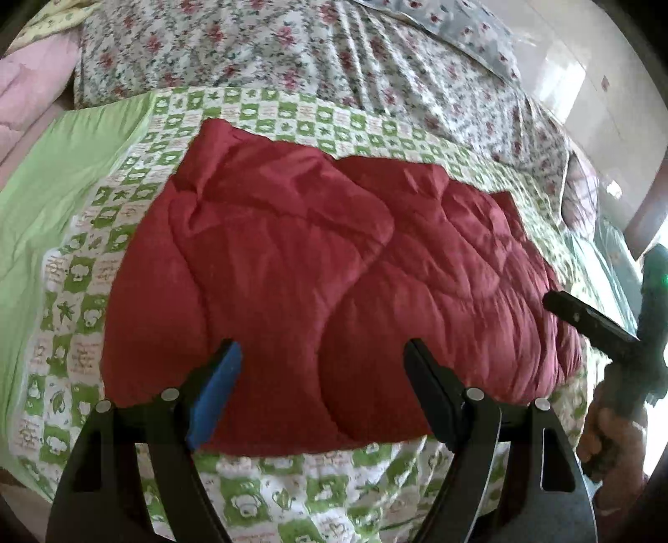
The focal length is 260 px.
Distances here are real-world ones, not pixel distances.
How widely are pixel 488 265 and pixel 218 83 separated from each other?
59.1 cm

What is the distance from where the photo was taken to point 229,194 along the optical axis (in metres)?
0.184

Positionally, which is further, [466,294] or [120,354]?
[466,294]

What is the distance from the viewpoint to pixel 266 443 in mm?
120

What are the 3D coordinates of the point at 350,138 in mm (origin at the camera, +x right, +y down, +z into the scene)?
(60, -284, 489)

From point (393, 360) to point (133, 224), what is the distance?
1.019 feet

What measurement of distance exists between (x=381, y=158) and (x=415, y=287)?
0.537ft

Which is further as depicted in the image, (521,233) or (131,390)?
(521,233)

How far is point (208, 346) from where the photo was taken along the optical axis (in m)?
0.130

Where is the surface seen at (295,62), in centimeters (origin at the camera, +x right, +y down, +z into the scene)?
(-5.5, -43.9, 40.3)

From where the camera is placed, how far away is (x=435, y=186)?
25.7 cm

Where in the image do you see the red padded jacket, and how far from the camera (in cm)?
(334,284), 15.9 cm

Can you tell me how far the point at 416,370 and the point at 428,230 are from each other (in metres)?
0.144

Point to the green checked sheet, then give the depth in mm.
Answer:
(292,493), 158 mm

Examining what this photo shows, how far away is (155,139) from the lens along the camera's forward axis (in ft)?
1.209

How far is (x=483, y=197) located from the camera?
0.263 meters

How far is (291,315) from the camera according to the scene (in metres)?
0.143

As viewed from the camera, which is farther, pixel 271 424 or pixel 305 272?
pixel 305 272

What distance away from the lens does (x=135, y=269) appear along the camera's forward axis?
13.9 cm
